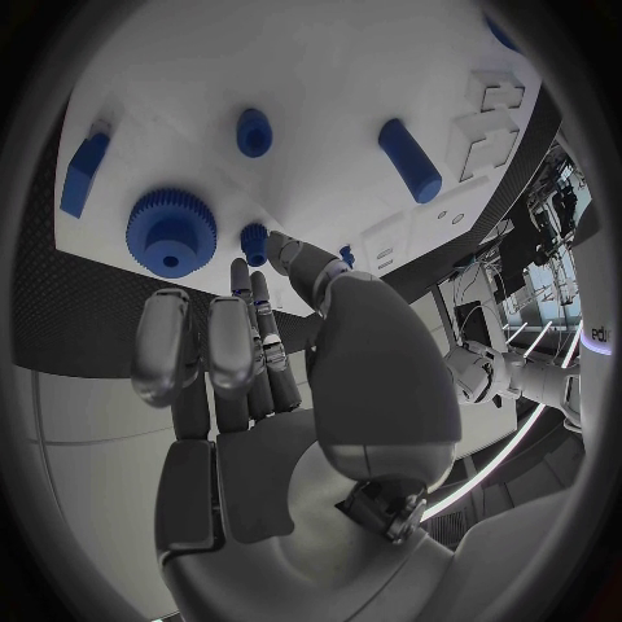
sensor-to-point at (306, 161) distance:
3.6 inches.
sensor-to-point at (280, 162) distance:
3.5 inches.
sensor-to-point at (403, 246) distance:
9.0 inches.
